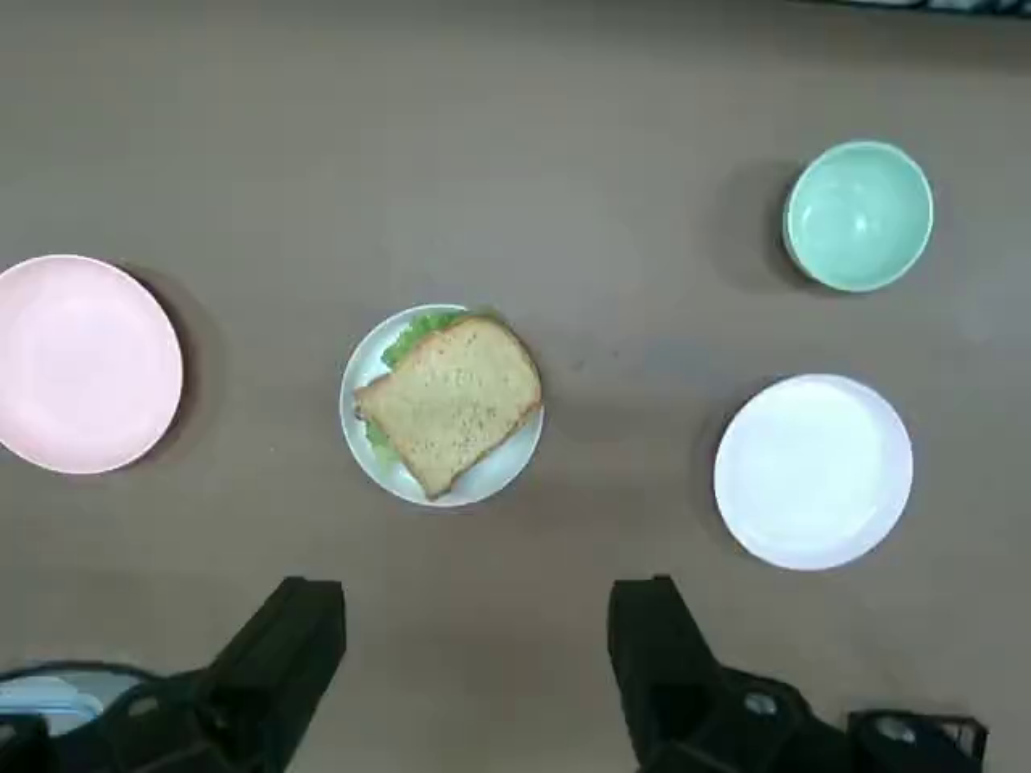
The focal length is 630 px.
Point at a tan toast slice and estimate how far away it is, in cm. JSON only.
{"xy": [463, 390], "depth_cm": 51.5}
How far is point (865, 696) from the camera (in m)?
0.618
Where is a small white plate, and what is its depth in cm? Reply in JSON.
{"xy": [814, 458], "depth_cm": 58.4}
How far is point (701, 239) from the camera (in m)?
0.563
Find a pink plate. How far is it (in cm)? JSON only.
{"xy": [91, 358], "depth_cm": 58.0}
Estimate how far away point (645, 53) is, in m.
0.544
